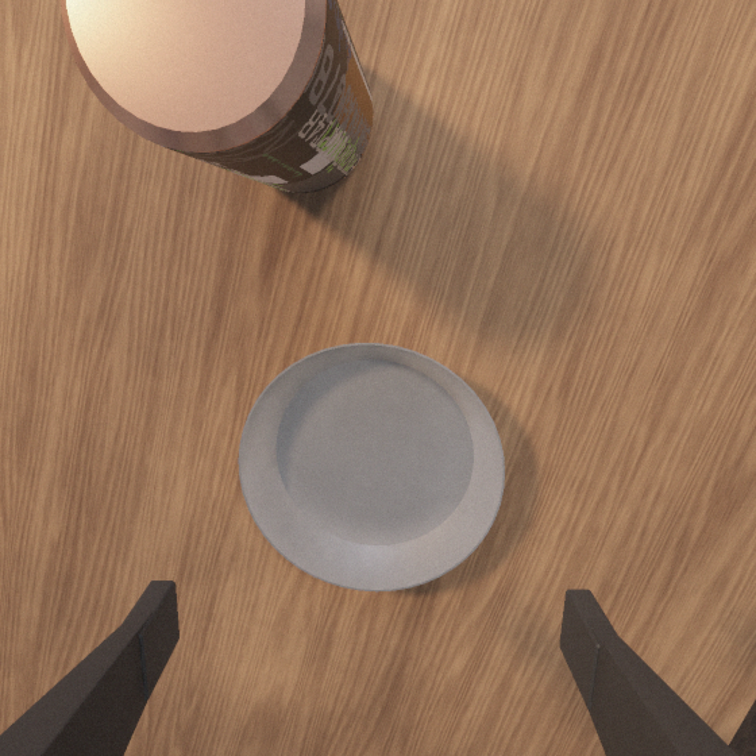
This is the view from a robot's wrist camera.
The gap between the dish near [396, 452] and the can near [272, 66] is 69mm.
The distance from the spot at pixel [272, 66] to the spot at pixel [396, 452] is 189mm.
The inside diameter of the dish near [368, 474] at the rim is 126mm.
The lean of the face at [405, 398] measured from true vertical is 90°.
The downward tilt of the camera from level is 75°.
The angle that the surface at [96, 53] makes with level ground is 0°.
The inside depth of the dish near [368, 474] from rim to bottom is 22mm.
